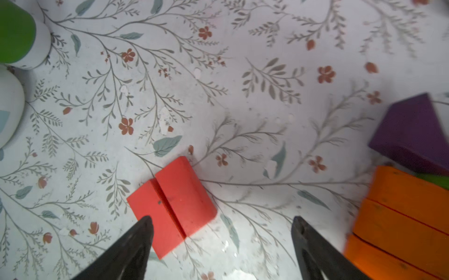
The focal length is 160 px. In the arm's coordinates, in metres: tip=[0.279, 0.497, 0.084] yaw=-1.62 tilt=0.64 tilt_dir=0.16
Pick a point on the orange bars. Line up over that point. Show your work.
Orange bars: pixel (400, 218)
Where the gripper would land: (232, 204)
Error right in the picture ~ 0.129 m
Error up in the picture ~ -0.003 m
Picture right, in the arm's axes = (cos(yaw), sin(yaw)) = (cos(-1.62), sin(-1.62)) = (-0.049, -0.999)
Picture up, in the arm's axes = (-sin(yaw), cos(yaw)) = (0.999, -0.049)
Move = error right * picture right + error up * picture up = 0.129 * (-0.049, -0.999) + (-0.003) * (0.999, -0.049) = (-0.009, -0.129) m
Target = tip + move = (0.279, 0.497) + (-0.009, -0.129) = (0.270, 0.368) m
Distance to move = sqrt((-0.009)**2 + (-0.129)**2) = 0.129 m
Already lined up (within 0.02 m)? 0.129 >= 0.02, so no
